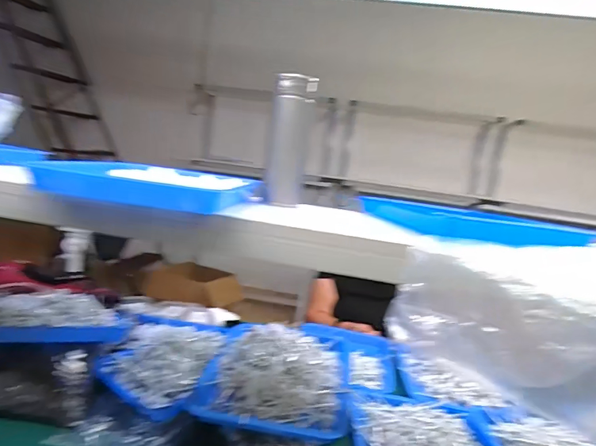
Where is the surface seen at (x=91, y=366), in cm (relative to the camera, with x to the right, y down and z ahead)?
(-38.4, 26.8, 78.6)

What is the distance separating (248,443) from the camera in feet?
2.271

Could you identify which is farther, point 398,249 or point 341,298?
point 341,298

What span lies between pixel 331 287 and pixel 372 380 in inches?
21.95

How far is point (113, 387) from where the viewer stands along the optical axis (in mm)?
745

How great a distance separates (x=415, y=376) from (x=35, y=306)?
0.829 m

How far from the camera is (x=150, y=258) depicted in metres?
2.738

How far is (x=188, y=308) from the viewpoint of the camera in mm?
1207

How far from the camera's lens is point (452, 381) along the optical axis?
99.0 cm

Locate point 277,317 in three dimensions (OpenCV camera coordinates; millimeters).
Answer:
(-131, 591, 2637)

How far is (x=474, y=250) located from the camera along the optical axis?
0.504 meters

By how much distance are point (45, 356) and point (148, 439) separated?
0.226 m

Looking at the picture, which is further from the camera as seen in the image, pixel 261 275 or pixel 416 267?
pixel 261 275

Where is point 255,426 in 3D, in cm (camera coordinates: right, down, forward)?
(-6.4, 30.5, 63.0)

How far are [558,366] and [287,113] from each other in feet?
1.610

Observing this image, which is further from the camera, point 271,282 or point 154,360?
point 271,282

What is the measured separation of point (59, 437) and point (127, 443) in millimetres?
103

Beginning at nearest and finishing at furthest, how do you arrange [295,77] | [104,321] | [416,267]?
[416,267]
[295,77]
[104,321]

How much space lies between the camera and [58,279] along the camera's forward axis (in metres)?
1.164

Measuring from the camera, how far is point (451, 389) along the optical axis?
991 millimetres

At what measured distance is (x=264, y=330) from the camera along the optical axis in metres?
0.801

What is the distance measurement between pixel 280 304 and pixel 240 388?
6.527 ft

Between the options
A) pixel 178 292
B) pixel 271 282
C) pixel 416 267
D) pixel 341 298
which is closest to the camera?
pixel 416 267
